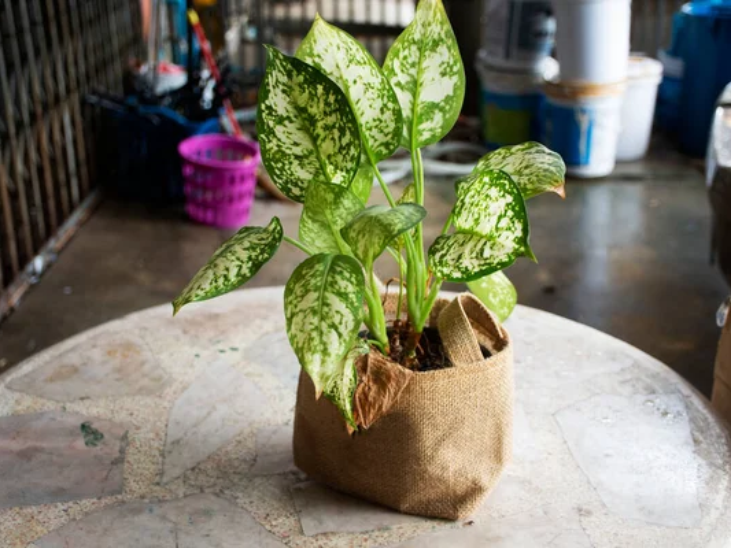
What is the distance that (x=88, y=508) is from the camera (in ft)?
3.61

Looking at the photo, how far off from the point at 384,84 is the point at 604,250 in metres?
2.62

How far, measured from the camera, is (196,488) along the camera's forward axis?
45.0 inches

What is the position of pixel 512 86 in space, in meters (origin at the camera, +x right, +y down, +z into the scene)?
(0.72, -0.92, 4.37)

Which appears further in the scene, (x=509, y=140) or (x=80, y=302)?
(x=509, y=140)

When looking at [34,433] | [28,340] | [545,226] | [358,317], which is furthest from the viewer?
[545,226]

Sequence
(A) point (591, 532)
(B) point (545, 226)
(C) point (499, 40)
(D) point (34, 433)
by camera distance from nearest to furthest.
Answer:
(A) point (591, 532) → (D) point (34, 433) → (B) point (545, 226) → (C) point (499, 40)

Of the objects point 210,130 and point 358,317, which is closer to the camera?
point 358,317

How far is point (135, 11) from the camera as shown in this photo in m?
4.51

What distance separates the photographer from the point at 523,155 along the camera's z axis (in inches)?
40.1

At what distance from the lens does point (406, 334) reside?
114cm

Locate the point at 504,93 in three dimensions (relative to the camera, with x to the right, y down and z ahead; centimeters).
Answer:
(68, -89, 440)

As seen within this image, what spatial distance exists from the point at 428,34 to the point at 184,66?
391 cm

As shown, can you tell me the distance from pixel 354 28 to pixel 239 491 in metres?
4.89

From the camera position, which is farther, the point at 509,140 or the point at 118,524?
the point at 509,140

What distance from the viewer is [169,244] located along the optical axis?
3501 millimetres

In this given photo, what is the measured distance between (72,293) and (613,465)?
92.6 inches

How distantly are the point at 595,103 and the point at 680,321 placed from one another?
4.80ft

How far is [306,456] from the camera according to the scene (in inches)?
45.0

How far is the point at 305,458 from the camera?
1146mm

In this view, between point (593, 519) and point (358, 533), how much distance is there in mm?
283

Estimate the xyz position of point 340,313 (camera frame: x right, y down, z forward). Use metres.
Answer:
(-0.02, 0.04, 0.87)

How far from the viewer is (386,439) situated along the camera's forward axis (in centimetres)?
104
